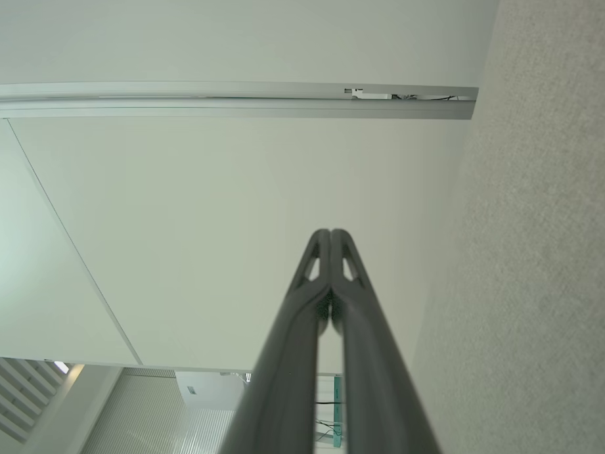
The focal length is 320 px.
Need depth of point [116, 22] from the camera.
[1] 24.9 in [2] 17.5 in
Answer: 1
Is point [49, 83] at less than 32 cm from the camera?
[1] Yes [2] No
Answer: 2
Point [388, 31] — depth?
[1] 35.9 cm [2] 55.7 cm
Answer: 2
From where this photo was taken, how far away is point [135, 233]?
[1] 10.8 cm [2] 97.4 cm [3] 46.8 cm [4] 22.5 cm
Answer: 2
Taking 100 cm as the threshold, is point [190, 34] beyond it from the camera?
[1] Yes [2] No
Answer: 2
